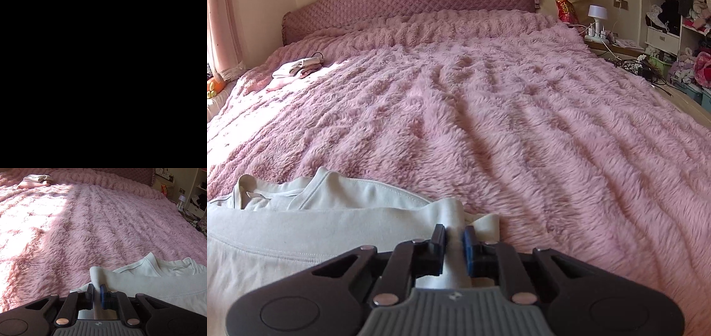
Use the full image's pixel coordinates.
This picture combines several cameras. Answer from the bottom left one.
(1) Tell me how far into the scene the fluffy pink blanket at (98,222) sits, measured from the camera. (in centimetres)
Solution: Around 37.7 cm.
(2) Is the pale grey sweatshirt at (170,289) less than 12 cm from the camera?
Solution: No.
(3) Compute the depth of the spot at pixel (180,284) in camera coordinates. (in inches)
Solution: Around 7.9 in.
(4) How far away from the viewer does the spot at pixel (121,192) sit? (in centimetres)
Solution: Around 110.5 cm.
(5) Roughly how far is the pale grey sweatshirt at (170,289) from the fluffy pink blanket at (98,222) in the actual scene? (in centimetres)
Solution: Around 28.4 cm.
